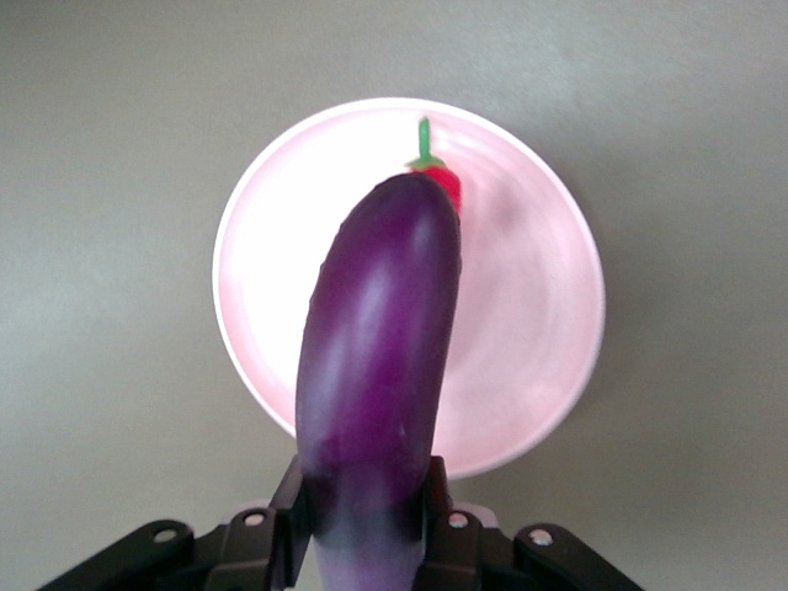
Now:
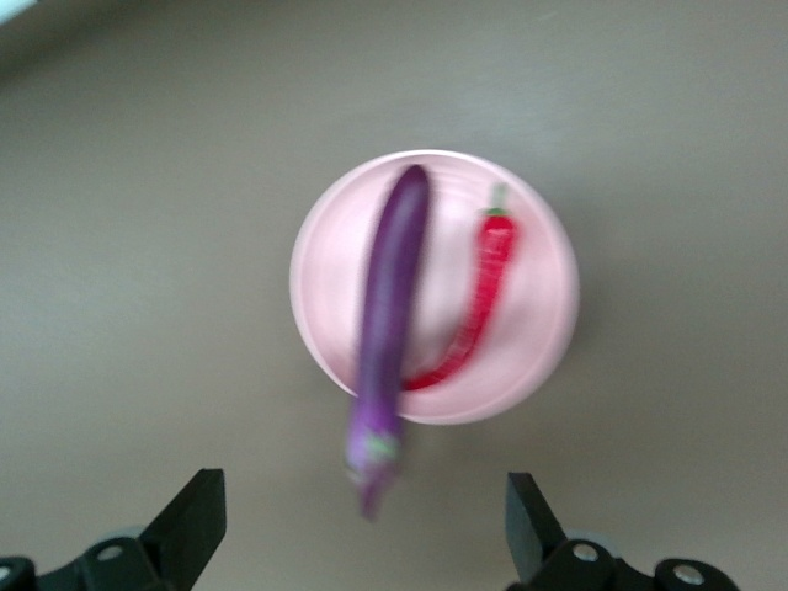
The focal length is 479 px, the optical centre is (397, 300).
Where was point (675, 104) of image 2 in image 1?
out of view
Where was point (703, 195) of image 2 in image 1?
out of view
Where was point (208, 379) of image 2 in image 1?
[137, 419]
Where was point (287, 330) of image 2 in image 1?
[224, 357]
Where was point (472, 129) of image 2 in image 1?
[448, 65]
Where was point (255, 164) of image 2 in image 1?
[154, 137]
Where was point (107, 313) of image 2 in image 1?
[4, 341]
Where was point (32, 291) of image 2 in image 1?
out of view
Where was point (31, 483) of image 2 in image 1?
out of view
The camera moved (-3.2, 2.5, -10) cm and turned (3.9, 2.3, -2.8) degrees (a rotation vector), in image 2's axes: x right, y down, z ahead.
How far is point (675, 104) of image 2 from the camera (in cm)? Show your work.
Same point in image 1: out of view, so can't triangulate
Depth ≈ 30.7 cm
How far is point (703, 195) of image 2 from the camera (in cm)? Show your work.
Same point in image 1: out of view, so can't triangulate
Depth ≈ 31.6 cm
